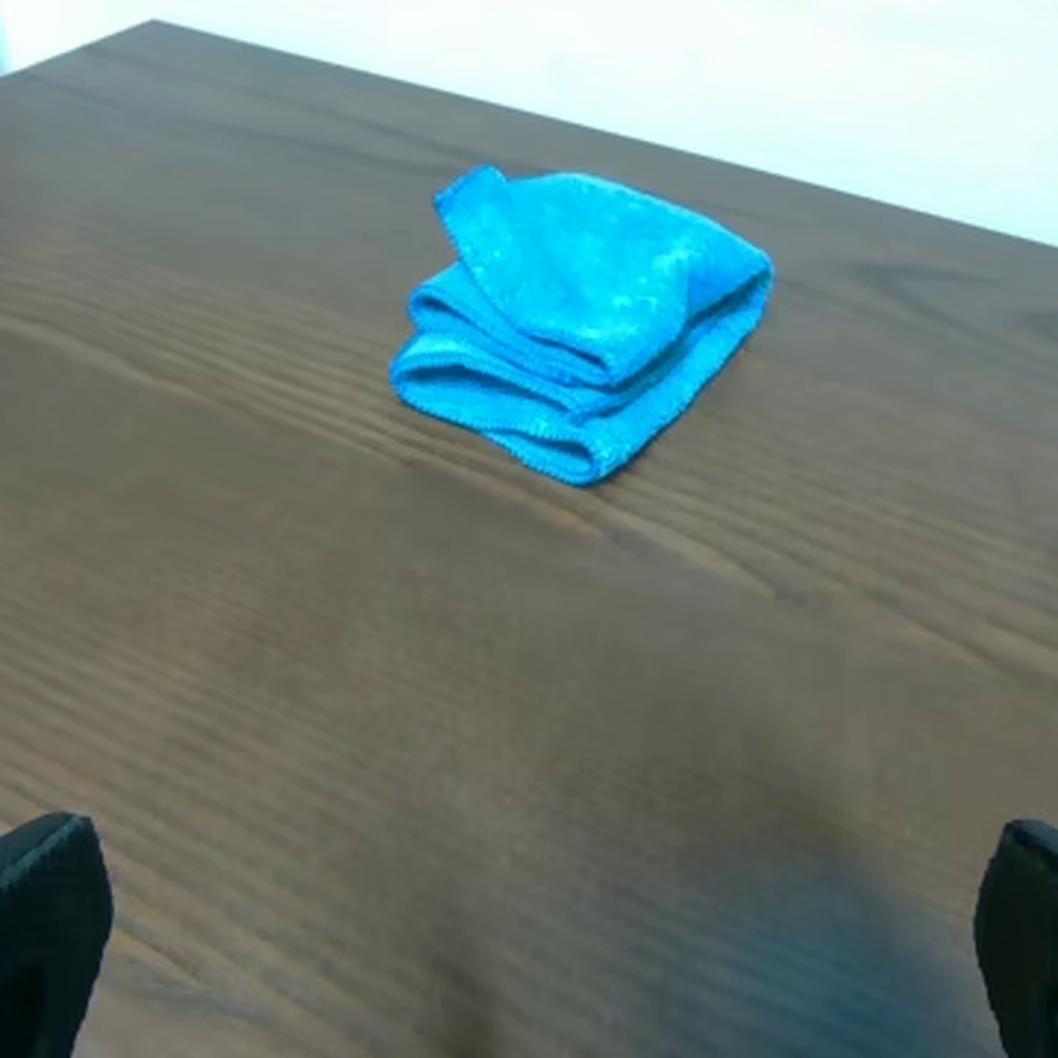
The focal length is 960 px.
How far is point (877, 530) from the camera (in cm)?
35.3
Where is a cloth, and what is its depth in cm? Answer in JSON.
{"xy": [592, 310], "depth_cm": 37.3}
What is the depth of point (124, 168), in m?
0.51
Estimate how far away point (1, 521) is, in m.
0.32
